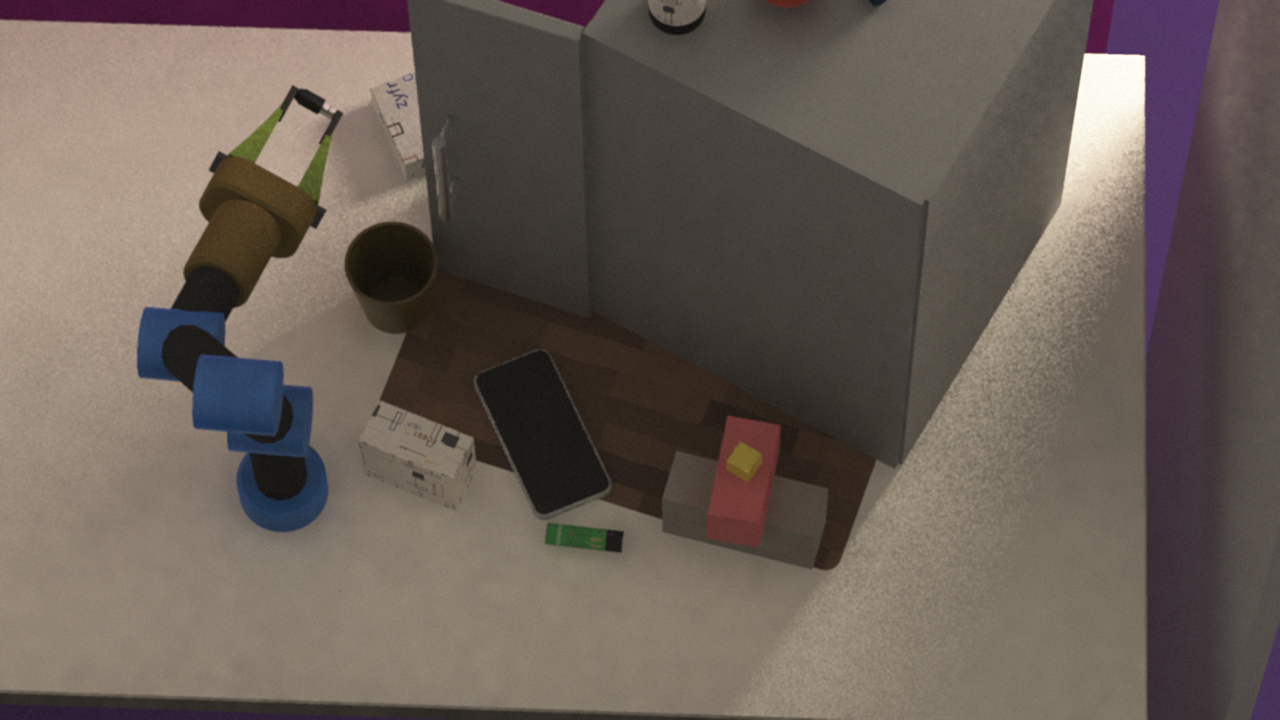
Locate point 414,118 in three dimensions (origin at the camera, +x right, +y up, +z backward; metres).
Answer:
(-0.196, 0.210, -4.212)

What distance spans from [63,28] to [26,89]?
6.8 cm

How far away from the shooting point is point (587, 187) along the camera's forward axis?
12.958 ft

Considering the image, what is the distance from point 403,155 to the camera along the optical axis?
4197 mm

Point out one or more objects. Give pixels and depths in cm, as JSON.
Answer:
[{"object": "box", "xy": [417, 455], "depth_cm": 403.2}, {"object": "battery", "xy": [584, 537], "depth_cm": 405.6}]

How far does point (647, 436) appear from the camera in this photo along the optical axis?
411.4 centimetres

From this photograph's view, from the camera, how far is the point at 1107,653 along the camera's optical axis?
4.028 meters

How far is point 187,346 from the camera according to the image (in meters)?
3.824

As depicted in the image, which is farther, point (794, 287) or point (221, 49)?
point (221, 49)

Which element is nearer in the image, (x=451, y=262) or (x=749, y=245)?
(x=749, y=245)

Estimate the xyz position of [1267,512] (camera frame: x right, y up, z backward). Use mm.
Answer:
(475, -115, -3667)

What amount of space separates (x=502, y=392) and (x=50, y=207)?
17.14 inches

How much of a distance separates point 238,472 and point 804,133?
2.171ft

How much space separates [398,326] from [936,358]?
471 millimetres

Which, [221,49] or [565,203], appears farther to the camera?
[221,49]

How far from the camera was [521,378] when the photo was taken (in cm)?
412.9

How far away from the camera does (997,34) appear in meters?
3.711

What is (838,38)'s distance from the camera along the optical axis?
3711 mm
